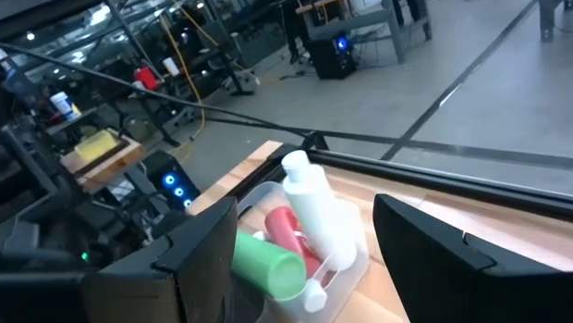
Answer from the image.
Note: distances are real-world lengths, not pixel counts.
Q: distance between the point at (445,260) and the point at (148,21)? No need to be exact.
4.5 meters
Where along the depth axis is the point at (327,151), counting from the camera? No need to be exact.
0.6 meters
Checking: how far is the point at (299,56) from my camera right now? No need to be exact.
4.4 meters
Give me the range from the camera to the point at (346,105). No need to be exact.
2.8 meters
